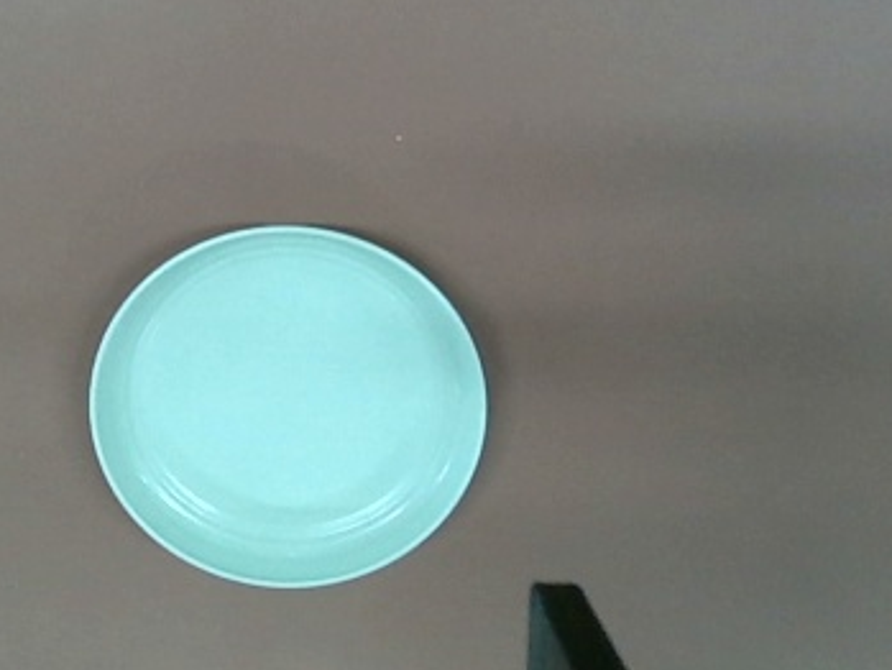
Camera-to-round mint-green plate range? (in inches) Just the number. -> 20
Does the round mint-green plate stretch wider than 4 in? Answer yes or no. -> Yes.
